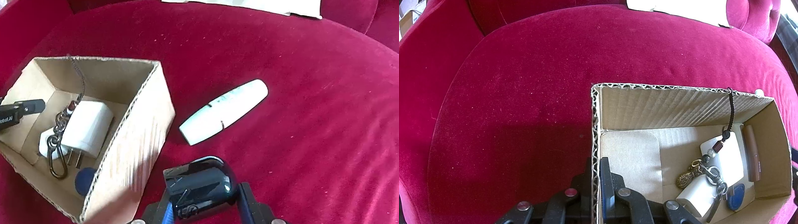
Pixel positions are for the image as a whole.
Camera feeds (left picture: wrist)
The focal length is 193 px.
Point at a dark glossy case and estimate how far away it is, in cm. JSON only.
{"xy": [200, 187], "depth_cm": 10.3}
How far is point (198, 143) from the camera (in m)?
0.173
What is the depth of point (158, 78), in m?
0.131
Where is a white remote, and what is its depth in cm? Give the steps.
Location: (225, 116)
Edges: (215, 98), (233, 123)
Size in the image = sqrt((233 - 215)^2 + (123 - 98)^2) = 31 px
True size ≈ 2.6 cm
Distance = focal length * true size / size in the image = 193 * 2.6 / 31 = 16.2 cm
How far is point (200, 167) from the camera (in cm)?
11.0
